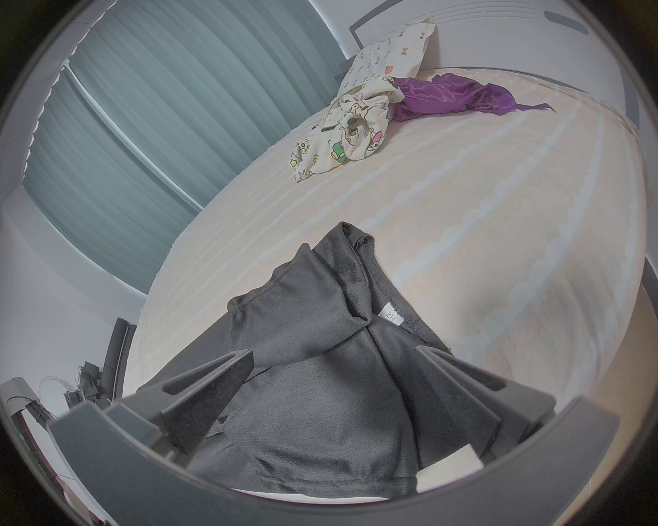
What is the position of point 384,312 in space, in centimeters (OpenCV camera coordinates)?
(4.4, 3.9, 13.5)

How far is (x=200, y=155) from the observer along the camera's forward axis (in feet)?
3.69

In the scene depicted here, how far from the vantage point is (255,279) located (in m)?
0.25

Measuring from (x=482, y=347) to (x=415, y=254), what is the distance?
0.296 ft

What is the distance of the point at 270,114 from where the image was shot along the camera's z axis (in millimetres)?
1116

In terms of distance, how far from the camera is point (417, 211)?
0.558 feet

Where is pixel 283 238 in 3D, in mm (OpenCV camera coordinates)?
(-69, -38, 268)

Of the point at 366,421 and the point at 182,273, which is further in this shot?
the point at 182,273

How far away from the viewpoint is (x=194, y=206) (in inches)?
53.45

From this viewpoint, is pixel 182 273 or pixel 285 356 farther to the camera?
pixel 182 273

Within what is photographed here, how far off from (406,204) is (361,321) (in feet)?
0.45

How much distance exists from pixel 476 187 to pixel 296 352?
0.792 feet

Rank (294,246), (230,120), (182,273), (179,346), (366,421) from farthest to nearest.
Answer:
(230,120) > (182,273) > (179,346) > (294,246) > (366,421)

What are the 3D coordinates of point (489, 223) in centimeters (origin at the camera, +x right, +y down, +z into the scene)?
(14.3, -3.5, 12.2)

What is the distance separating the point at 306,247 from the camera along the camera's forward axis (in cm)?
19.8

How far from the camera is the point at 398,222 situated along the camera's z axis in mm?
176

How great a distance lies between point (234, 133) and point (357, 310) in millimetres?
1642

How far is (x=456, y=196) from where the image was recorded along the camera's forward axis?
15.5 cm

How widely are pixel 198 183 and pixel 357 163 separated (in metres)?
1.61

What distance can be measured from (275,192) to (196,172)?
1.39 m

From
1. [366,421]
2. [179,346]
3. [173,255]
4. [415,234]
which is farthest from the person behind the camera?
[173,255]

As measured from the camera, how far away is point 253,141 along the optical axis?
1.21 m

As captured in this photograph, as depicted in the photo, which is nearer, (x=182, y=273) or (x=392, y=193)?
(x=392, y=193)
